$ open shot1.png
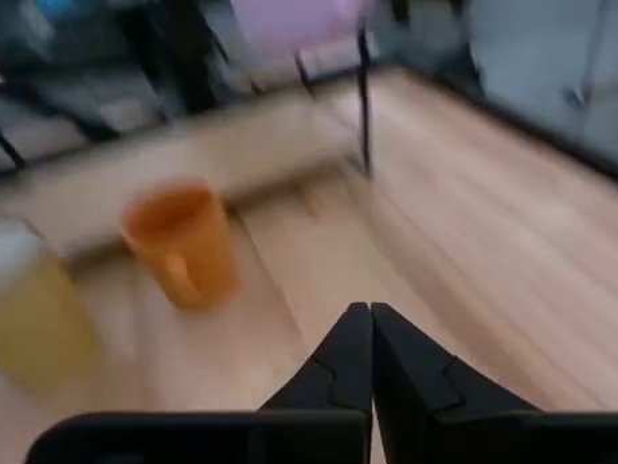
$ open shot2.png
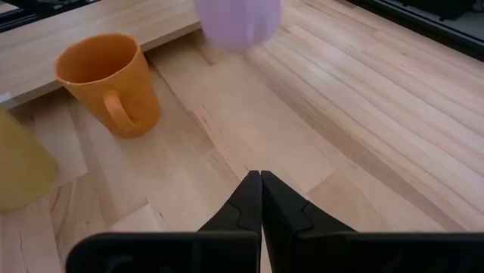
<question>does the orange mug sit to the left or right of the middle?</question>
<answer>left</answer>
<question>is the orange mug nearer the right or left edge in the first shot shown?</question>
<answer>left</answer>
